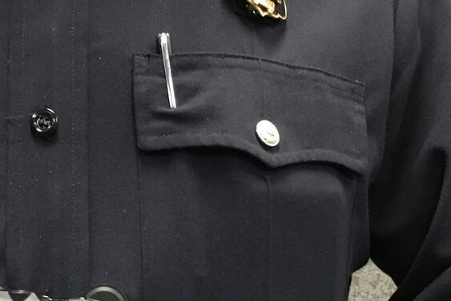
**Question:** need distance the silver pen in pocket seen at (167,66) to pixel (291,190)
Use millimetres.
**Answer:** 87

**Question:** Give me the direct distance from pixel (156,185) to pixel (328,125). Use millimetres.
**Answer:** 92

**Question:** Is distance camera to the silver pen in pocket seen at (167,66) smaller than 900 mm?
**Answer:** yes

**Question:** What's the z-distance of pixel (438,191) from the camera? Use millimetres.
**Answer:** 590

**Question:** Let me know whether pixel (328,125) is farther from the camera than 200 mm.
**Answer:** yes

